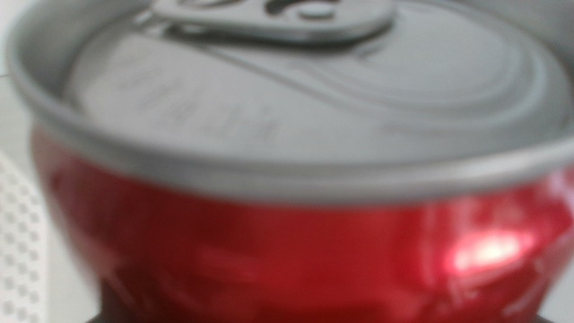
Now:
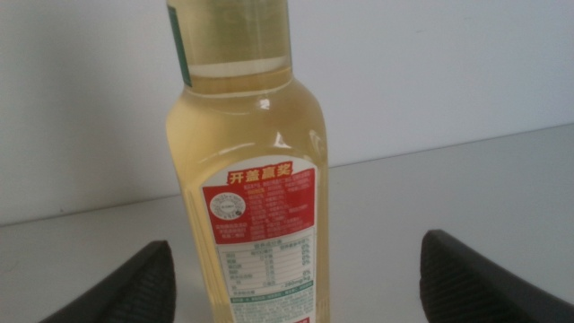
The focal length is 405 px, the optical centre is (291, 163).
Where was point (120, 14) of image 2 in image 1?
out of view
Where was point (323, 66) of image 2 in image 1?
out of view
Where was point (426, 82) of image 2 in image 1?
out of view
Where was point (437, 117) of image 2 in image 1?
out of view
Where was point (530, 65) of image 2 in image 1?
out of view
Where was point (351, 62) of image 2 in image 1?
out of view
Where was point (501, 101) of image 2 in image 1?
out of view
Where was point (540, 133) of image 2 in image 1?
out of view
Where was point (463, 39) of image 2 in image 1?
out of view
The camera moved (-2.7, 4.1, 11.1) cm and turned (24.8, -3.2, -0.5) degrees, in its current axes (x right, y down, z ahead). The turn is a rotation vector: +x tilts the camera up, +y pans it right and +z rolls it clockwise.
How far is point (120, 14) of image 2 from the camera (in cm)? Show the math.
Match in image 1: out of view, so can't triangulate
Estimated depth ~ 26.4 cm
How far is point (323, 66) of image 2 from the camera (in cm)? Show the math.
Match in image 1: out of view, so can't triangulate
Estimated depth ~ 31.0 cm
